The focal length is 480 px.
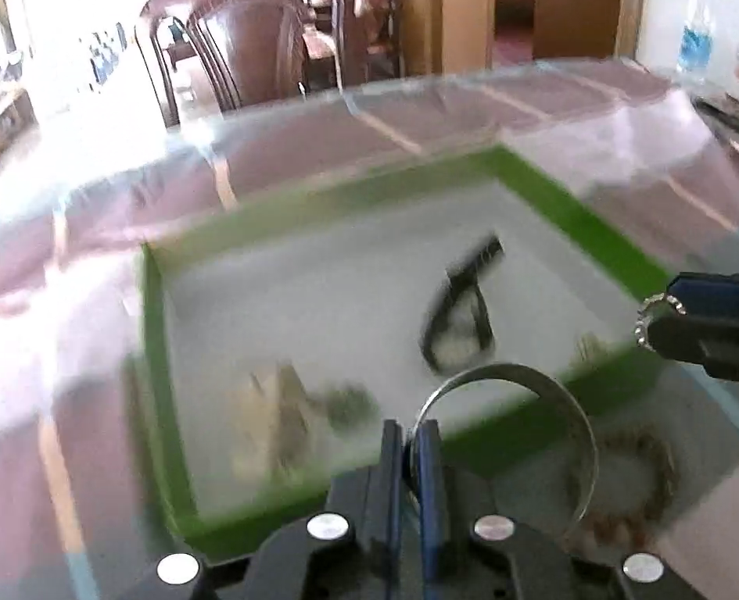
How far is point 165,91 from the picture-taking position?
0.83 meters

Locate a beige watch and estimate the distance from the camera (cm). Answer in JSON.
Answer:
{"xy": [266, 418], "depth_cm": 20.7}

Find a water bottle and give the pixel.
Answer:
(696, 31)

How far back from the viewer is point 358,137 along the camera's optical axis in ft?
1.75

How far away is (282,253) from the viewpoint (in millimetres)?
339

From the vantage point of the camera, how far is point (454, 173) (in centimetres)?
35.3

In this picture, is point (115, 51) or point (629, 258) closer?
point (629, 258)

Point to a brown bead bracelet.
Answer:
(649, 473)

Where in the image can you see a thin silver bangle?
(588, 441)

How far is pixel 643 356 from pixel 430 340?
0.396 ft

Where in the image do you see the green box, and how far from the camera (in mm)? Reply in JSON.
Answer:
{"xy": [156, 363], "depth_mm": 228}

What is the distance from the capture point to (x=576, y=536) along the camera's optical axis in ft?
0.67

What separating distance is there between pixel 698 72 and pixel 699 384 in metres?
0.82

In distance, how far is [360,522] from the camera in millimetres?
85

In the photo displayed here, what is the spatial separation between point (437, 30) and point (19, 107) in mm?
3847

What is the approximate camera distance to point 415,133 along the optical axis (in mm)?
535

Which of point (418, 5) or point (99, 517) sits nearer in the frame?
point (99, 517)

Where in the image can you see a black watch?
(469,308)

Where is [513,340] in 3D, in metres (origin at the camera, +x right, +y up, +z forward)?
(0.092, -0.026, 0.298)

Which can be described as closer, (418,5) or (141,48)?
(141,48)

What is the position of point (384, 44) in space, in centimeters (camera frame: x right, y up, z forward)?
(5.8, 139.7, 236.6)

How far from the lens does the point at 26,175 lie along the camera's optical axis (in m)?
2.58

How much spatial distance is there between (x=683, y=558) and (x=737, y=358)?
0.14m
